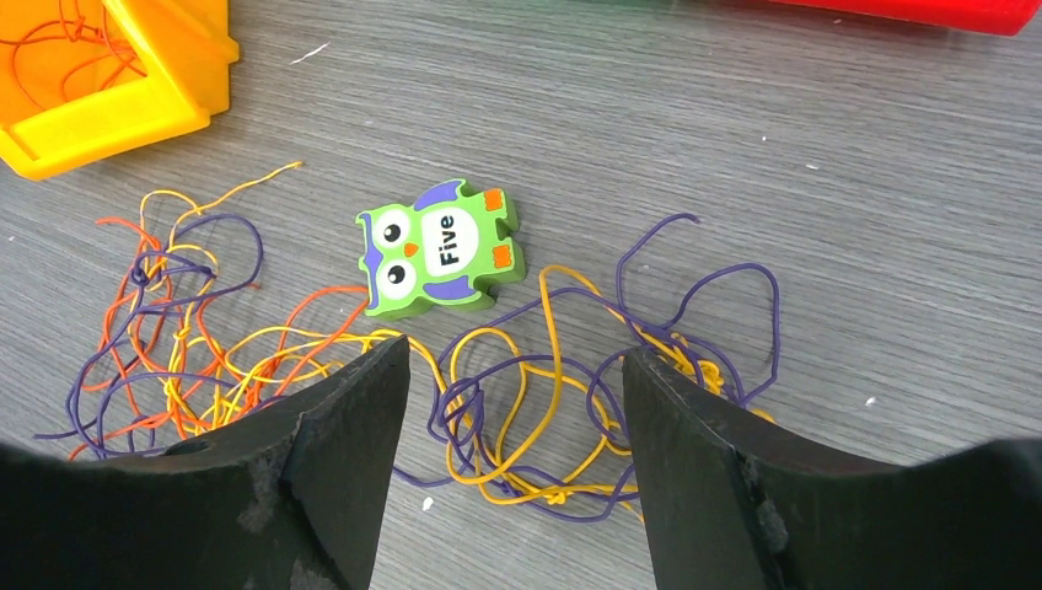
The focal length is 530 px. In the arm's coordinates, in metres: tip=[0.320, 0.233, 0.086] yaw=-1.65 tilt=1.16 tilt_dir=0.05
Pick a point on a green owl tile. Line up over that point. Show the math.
Green owl tile: pixel (438, 251)
Going straight down, the gripper lands at: (557, 377)
Gap right in the picture ≈ -0.048 m
Gap up in the picture ≈ 0.052 m
Picture right, in the arm's axes = (cos(yaw), sin(yaw)) = (cos(-1.65), sin(-1.65)) = (-0.079, -0.997)
Picture up, in the arm's axes = (-sin(yaw), cos(yaw)) = (0.997, -0.079)
Move = gap right * picture right + gap up * picture up = -0.048 * (-0.079, -0.997) + 0.052 * (0.997, -0.079) = (0.056, 0.044) m
Goal = tip + move = (0.320, 0.233) + (0.056, 0.044) = (0.376, 0.277) m
Length of the move = sqrt(0.056^2 + 0.044^2) = 0.071 m
Lined up before moving (within 0.02 m)? 0.071 >= 0.02, so no
